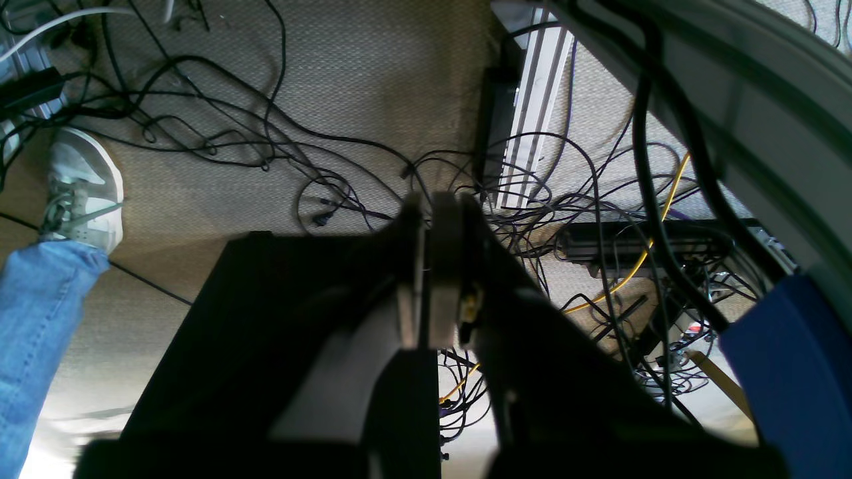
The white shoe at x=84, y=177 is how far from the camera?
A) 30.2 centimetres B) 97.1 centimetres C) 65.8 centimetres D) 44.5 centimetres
C

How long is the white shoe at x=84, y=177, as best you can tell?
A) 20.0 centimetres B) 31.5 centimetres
A

